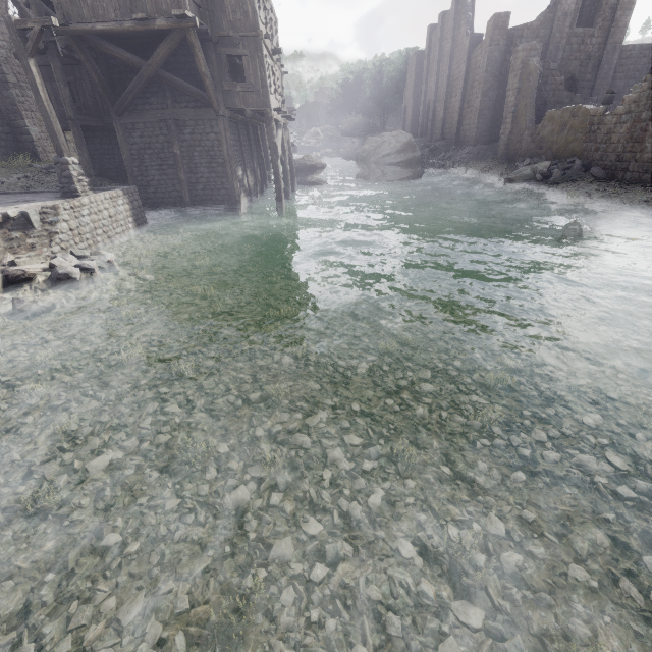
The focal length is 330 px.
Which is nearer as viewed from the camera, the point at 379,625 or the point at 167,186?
the point at 379,625

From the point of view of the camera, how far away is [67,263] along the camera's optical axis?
27.8 ft

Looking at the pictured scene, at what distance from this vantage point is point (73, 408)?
4.82m

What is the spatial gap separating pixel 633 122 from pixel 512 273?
1384cm

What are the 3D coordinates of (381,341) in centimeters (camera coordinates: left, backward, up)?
(-109, -639, -31)

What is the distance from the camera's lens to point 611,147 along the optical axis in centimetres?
1684

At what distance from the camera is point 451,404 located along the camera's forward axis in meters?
4.96

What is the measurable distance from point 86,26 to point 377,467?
18.1m

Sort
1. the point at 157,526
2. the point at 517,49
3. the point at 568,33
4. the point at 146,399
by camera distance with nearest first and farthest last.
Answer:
the point at 157,526 < the point at 146,399 < the point at 517,49 < the point at 568,33

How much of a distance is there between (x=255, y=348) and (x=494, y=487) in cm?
441

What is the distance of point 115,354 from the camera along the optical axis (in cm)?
590

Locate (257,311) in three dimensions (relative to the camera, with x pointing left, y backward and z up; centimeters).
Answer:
(162, -769, 35)

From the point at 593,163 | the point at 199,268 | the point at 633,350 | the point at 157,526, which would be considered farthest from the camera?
the point at 593,163

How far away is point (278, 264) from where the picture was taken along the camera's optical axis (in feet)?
34.3

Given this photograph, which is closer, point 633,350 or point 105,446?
point 105,446

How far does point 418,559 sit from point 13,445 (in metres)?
5.08

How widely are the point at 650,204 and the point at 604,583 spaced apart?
1653 centimetres

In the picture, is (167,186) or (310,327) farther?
(167,186)

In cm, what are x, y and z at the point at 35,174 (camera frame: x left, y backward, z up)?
(1577, -1767, 820)

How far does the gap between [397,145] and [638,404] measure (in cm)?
3221

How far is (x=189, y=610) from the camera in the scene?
2.80 metres

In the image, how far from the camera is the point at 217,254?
1134 cm

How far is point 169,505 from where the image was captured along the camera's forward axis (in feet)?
11.7
